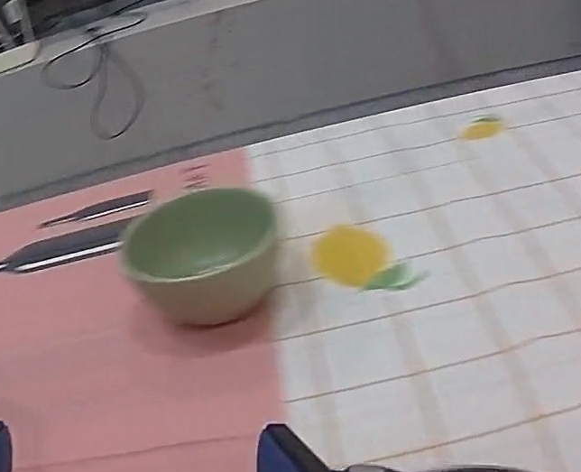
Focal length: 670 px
- From the camera's point of view, which is nearer: the spot at pixel 156,119 or the spot at pixel 381,391?
= spot at pixel 381,391
- Camera-to-spot at pixel 457,308 range in metres? Just the number.
= 0.367
- quick q: the spot at pixel 521,391 farther from cam than the spot at pixel 348,13?
= No.
- How far back from the lens is the spot at pixel 524,417 in metres? Just the number.
= 0.296
- is the spot at pixel 55,439 closer than 0.2 metres to the camera
= No.
